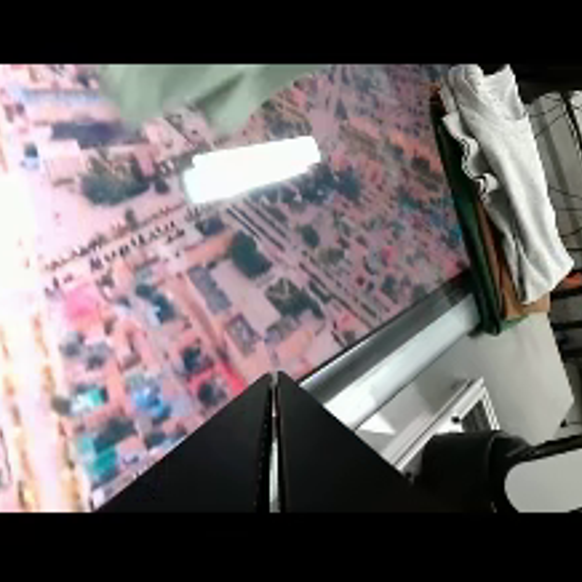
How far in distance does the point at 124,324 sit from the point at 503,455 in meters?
0.366

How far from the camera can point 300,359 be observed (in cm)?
60.4

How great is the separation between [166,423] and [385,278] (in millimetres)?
353

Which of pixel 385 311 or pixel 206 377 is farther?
pixel 385 311

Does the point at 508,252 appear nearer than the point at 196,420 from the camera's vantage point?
No

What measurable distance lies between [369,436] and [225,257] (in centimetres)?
23.1

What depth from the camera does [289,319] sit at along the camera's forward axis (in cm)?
60.4

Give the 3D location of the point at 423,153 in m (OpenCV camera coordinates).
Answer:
(0.177, -0.184, 0.867)

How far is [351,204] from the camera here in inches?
28.27

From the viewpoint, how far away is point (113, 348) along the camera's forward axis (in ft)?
1.484

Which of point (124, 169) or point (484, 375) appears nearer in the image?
point (124, 169)

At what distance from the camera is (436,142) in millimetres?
886

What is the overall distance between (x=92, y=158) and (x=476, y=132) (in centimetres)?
52.6

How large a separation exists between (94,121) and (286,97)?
0.815ft

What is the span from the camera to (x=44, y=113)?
0.450 metres

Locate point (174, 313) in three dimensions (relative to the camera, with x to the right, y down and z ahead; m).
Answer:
(-0.091, 0.018, 0.500)

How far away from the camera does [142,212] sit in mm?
497

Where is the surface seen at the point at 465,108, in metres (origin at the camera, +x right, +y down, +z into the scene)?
(0.218, -0.229, 0.810)

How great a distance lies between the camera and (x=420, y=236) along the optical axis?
0.820 meters

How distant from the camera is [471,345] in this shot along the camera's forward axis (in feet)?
2.739

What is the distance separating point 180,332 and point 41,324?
11.6 centimetres
